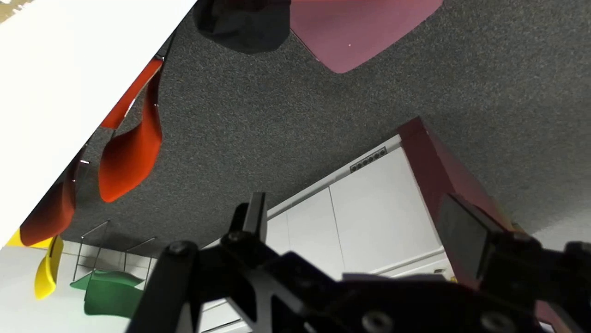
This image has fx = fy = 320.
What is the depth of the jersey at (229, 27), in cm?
67.8
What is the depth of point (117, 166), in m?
1.135
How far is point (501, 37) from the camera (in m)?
1.651
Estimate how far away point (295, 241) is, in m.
2.409
